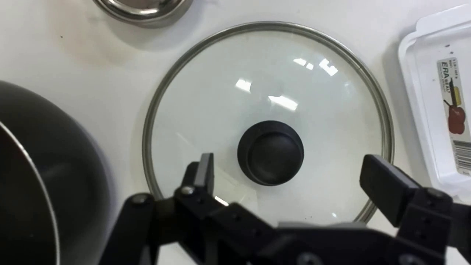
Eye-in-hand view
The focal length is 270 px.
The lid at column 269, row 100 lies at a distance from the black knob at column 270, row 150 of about 0.065 m.
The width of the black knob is 0.060 m.
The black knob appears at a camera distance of 0.238 m.
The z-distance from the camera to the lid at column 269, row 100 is 0.281 m.
